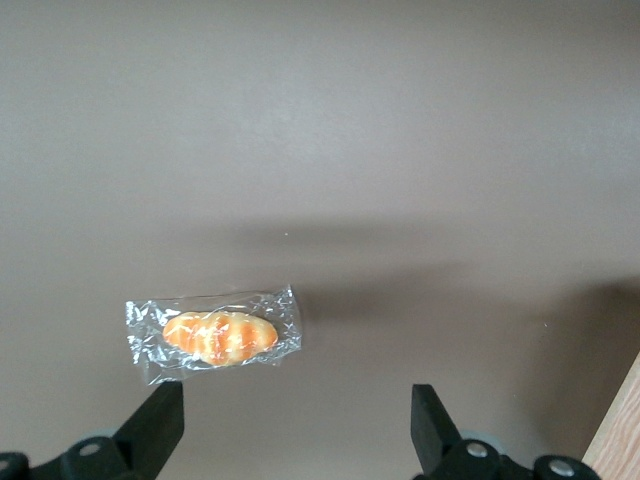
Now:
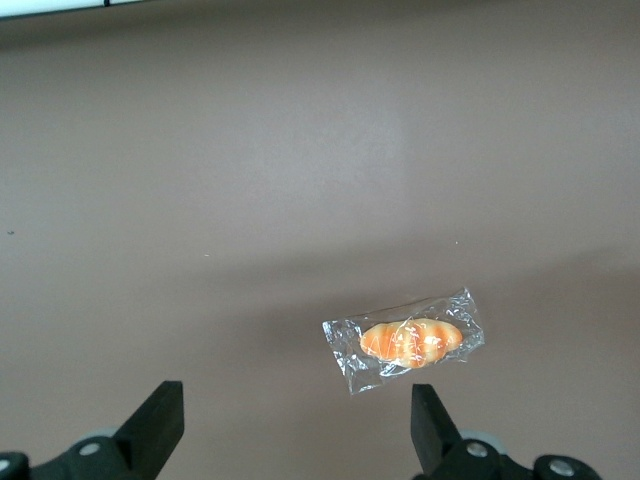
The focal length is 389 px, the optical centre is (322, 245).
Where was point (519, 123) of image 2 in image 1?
[371, 112]
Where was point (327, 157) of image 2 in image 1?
[145, 114]
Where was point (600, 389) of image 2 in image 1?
hidden
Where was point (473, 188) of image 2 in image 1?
[311, 177]
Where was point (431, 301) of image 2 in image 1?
[247, 295]
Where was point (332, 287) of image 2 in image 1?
[139, 264]
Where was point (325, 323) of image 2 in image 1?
[128, 303]
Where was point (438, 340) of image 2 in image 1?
[243, 339]
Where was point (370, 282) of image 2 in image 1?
[183, 265]
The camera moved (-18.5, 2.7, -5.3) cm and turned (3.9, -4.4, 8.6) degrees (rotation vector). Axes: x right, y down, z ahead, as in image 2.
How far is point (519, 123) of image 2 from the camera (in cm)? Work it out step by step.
Same point in image 1: (371, 112)
Lens distortion: small
Without the rotation = (371, 112) rotated by (-3.9, 4.4, -8.6) degrees = (382, 132)
Parallax in x = 382 − 519 = -137 px
Pixels from centre = 382 − 322 = 60 px
Depth = (focal length × move right − pixels from centre × move ahead) ÷ parallax = (389 × (-18.5) − 60 × (-5.3)) ÷ (-137) = (-7196.5 − (-318)) ÷ (-137) = -6878.5 ÷ (-137) = 50.2 cm
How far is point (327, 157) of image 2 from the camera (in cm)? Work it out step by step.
Same point in image 1: (145, 114)
Lens distortion: small
Without the rotation = (145, 114) rotated by (-3.9, 4.4, -8.6) degrees = (168, 171)
Parallax in x = 168 − 327 = -159 px
Pixels from centre = 168 − 322 = -154 px
Depth = (focal length × move right − pixels from centre × move ahead) ÷ parallax = (389 × (-18.5) − (-154) × (-5.3)) ÷ (-159) = (-7196.5 − 816.2) ÷ (-159) = -8012.7 ÷ (-159) = 50.4 cm
